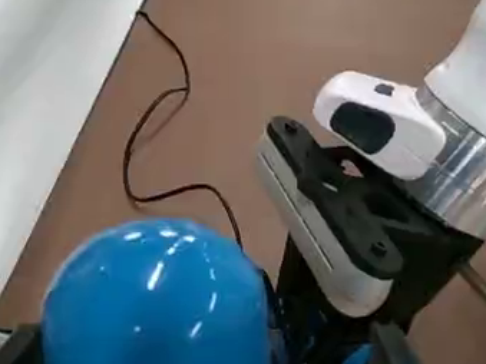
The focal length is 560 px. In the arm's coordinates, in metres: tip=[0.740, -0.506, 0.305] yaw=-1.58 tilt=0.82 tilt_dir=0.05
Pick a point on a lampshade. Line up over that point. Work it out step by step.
Lampshade: at (158, 356)
Going straight down, the gripper lands at: (214, 334)
Offset right in the picture ≈ -0.005 m
Offset up in the picture ≈ -0.022 m
Picture right, in the arm's axes = (cos(yaw), sin(yaw)) = (cos(-1.58), sin(-1.58)) = (-0.009, -1.000)
Picture up, in the arm's axes = (-sin(yaw), cos(yaw)) = (1.000, -0.009)
Move = offset right × picture right + offset up × picture up = -0.005 × (-0.009, -1.000) + (-0.022) × (1.000, -0.009) = (-0.022, 0.005) m
Target = tip + move = (0.740, -0.506) + (-0.022, 0.005) = (0.718, -0.501) m
Length of the move = √((-0.022)² + 0.005²) = 0.023 m
Already lined up (within 0.02 m)? 0.023 ≥ 0.02, so no
